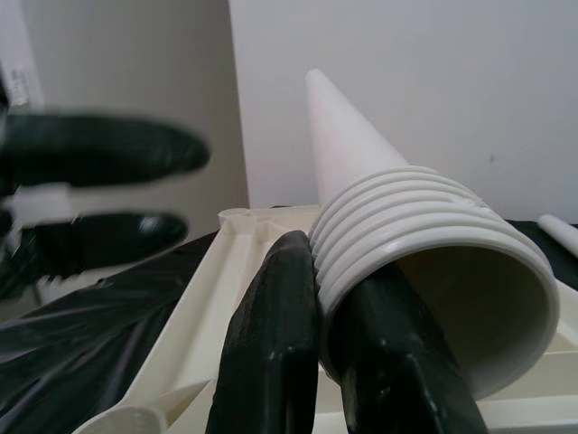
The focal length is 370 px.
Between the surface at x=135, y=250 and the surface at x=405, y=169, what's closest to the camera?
surface at x=405, y=169
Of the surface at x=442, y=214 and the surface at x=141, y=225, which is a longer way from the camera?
surface at x=141, y=225
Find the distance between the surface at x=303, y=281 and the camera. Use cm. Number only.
6.4
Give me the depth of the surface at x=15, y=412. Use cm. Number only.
27.1
